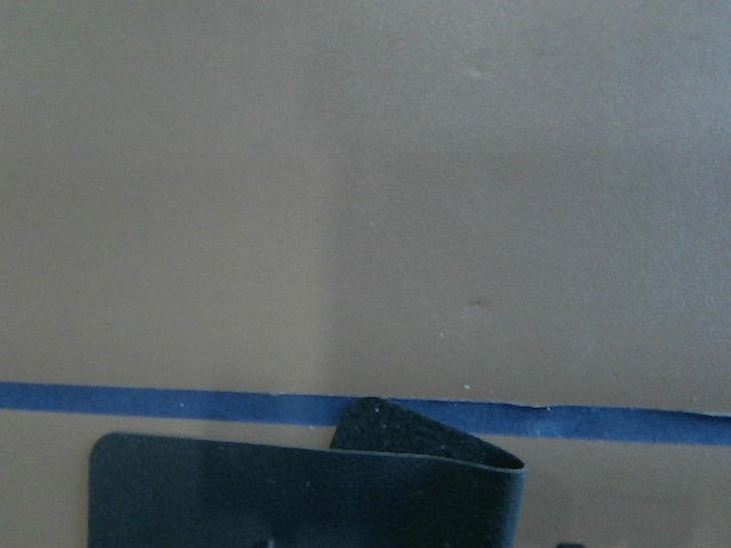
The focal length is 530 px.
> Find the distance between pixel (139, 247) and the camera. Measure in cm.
18.6
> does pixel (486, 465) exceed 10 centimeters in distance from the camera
Yep
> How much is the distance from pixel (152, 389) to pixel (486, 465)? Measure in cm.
11.4
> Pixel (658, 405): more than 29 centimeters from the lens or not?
Nope
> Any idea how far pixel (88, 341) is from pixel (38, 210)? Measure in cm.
5.2
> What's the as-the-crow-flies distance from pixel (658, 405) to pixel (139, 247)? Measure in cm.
17.6
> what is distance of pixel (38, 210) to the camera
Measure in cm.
19.4
